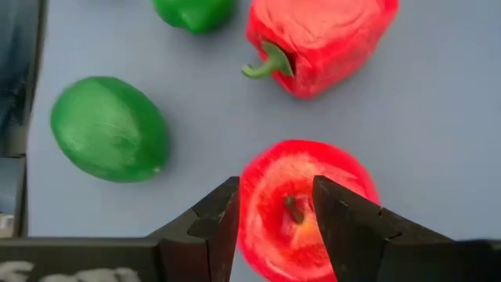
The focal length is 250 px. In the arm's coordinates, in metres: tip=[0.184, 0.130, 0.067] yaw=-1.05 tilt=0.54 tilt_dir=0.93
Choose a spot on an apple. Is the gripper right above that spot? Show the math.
Apple: pixel (302, 208)
Going straight down, the gripper lands at: (280, 184)
Gap right in the picture ≈ 0.011 m
Gap up in the picture ≈ -0.012 m
Picture right, in the arm's axes = (cos(yaw), sin(yaw)) = (cos(-1.05), sin(-1.05)) = (0.498, -0.867)
Picture up, in the arm's axes = (-sin(yaw), cos(yaw)) = (0.867, 0.498)
Move = gap right × picture right + gap up × picture up = 0.011 × (0.498, -0.867) + (-0.012) × (0.867, 0.498) = (-0.005, -0.016) m
New position = tip + move = (0.184, 0.130) + (-0.005, -0.016) = (0.179, 0.114) m
Length of the move = √((-0.005)² + (-0.016)²) = 0.017 m
Lined up (within 0.02 m)? 0.017 < 0.02, so yes
